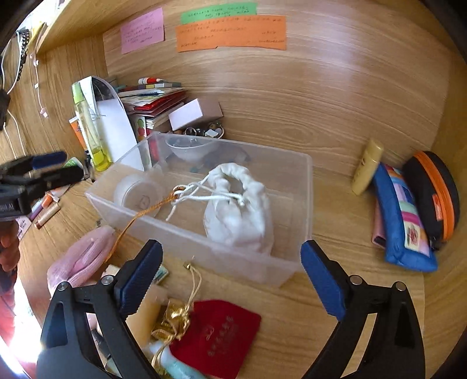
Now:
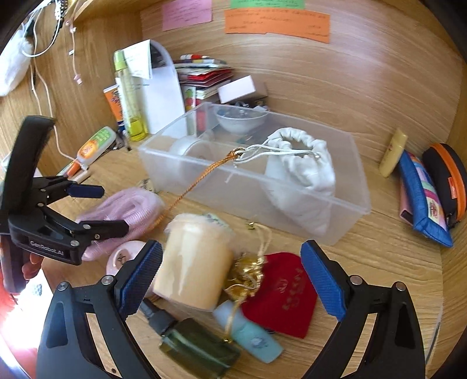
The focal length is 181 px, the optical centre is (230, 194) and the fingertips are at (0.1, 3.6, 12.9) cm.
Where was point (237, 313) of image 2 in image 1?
[166, 352]
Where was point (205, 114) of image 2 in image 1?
[157, 144]
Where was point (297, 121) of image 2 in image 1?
[248, 147]
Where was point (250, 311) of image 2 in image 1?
[178, 352]
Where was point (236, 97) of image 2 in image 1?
[186, 123]
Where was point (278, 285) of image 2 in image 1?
[206, 331]
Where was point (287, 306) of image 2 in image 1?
[212, 352]
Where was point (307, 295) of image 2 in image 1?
[236, 343]
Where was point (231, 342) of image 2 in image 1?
[166, 374]
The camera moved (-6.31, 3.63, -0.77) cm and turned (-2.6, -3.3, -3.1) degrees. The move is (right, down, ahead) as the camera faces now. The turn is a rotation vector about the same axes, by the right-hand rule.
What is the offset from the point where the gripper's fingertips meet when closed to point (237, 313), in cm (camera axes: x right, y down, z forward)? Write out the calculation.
In image 1: (166, 352)
Lens distortion: too large to triangulate
Estimated depth ≈ 12.8 cm
Right of the camera ≈ 0.6 cm
Down from the camera ≈ 10.0 cm
From the fingertips = (right, down, depth) - fingertips = (0.6, 10.0, 12.8) - (0.1, 3.6, 12.9) = (0.5, 6.4, -0.1) cm
Between the fingers? no
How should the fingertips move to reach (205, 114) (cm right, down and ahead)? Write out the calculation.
In image 1: (157, 144)
Lens distortion: too large to triangulate
Estimated depth ≈ 30.2 cm
Right of the camera ≈ -4.5 cm
Down from the camera ≈ -14.4 cm
From the fingertips = (right, down, depth) - fingertips = (-4.5, -14.4, 30.2) - (0.1, 3.6, 12.9) = (-4.6, -18.0, 17.3) cm
Between the fingers? no
